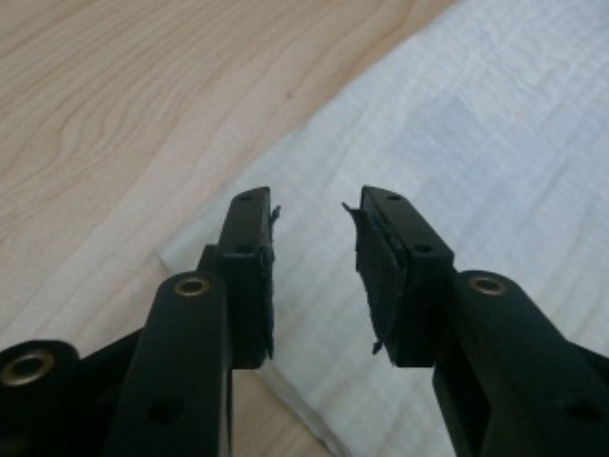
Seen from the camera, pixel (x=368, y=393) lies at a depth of 13.7 cm.
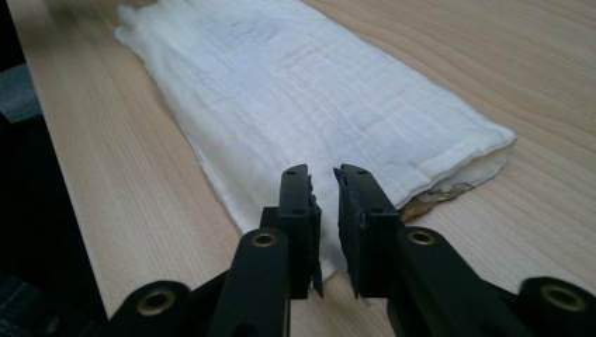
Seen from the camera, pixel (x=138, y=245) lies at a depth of 16.1 cm.
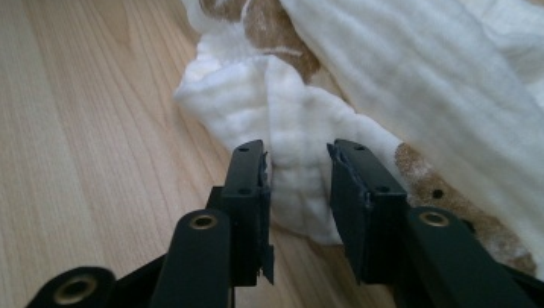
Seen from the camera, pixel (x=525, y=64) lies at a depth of 12.9 cm.
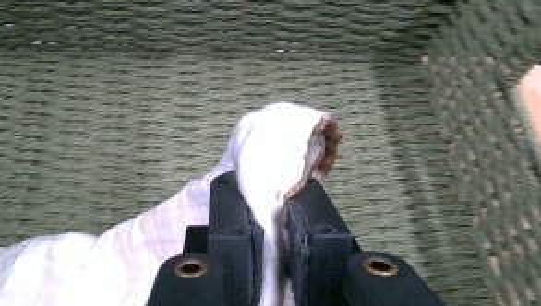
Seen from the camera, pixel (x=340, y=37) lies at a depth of 32.1 cm.
